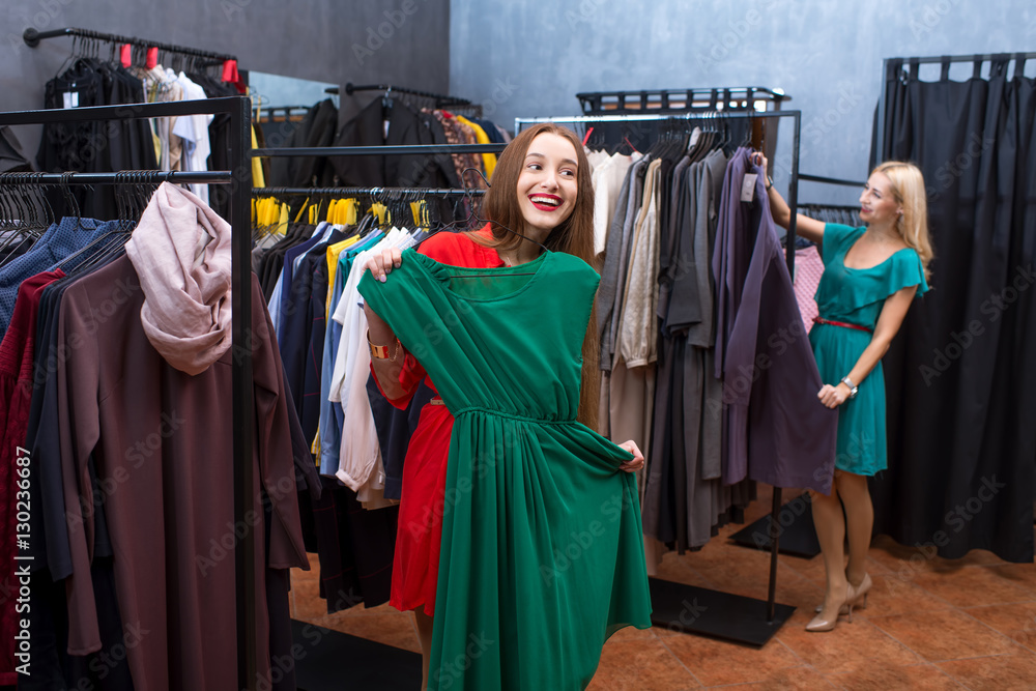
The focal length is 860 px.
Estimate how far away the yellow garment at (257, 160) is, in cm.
421.1
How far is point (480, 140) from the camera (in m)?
5.289
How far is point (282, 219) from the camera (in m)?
3.195
